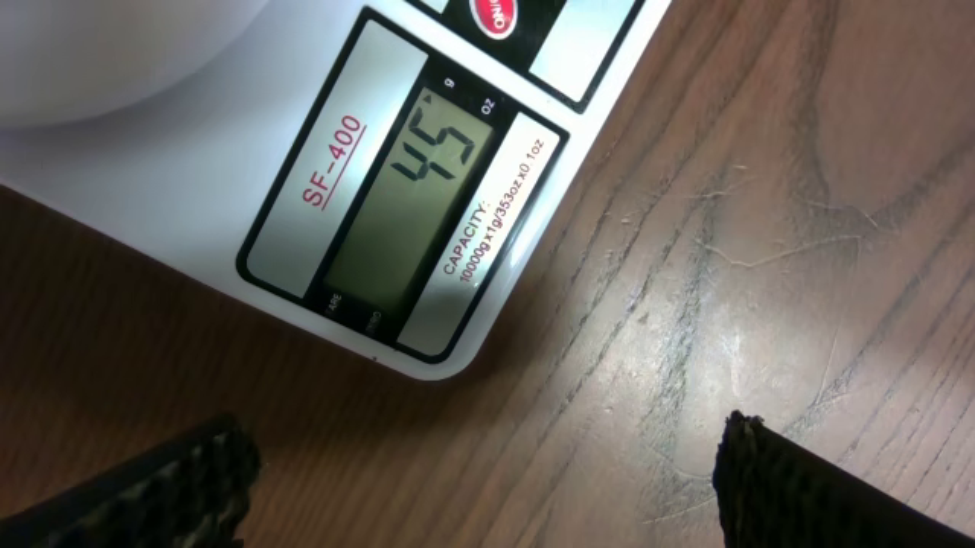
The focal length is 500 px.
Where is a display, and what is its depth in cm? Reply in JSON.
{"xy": [412, 203], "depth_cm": 12.0}
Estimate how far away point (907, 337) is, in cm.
15.7
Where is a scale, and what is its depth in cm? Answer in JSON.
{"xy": [340, 177], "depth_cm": 11.6}
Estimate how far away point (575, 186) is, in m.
0.142
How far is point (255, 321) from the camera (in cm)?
13.8
